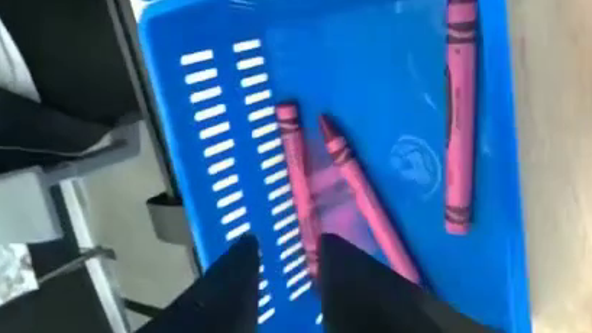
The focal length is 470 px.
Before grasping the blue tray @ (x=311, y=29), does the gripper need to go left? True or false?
False

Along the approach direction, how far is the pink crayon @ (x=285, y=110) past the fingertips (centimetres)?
8.9 cm

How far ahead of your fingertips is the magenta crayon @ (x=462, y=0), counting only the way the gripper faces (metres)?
0.047 m

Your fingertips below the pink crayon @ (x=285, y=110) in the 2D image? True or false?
True

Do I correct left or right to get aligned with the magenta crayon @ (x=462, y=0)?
Right

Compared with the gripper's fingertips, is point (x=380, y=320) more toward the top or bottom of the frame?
Bottom

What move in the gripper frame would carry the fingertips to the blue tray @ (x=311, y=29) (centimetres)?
Right 1.3 cm; up 4.3 cm; forward 8.9 cm

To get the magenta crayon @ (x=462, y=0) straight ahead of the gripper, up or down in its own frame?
Up

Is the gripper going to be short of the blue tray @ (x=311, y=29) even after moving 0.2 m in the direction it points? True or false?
False

